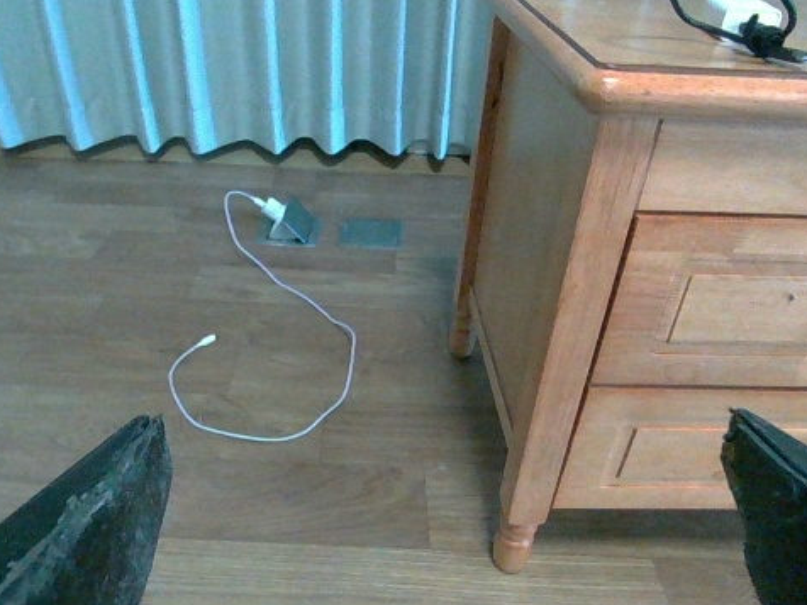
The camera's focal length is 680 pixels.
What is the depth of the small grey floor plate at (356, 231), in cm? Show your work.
Actual span ≈ 11.9 cm
Edges: (339, 233), (400, 233)
Span in pixels = 400 - 339 = 61 px
Distance from the camera = focal length · actual span / span in pixels = 680 · 11.9 / 61 = 132.7 cm
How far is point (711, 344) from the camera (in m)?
0.510
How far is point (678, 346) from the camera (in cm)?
51.0
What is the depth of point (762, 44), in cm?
42.7
